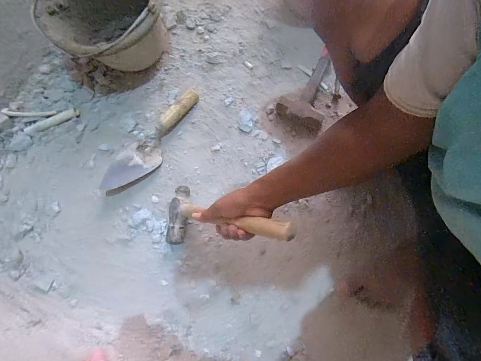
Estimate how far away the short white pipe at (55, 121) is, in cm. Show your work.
Edges: (24, 132), (78, 111)
Actual size ≈ 14.1 cm
Size in the image = √((78 − 24)² + (132 − 111)²) = 58 px
Focal length ≈ 270 px
Depth = focal length × actual size / size in the image = 270 × 14.1 / 58 = 65.6 cm
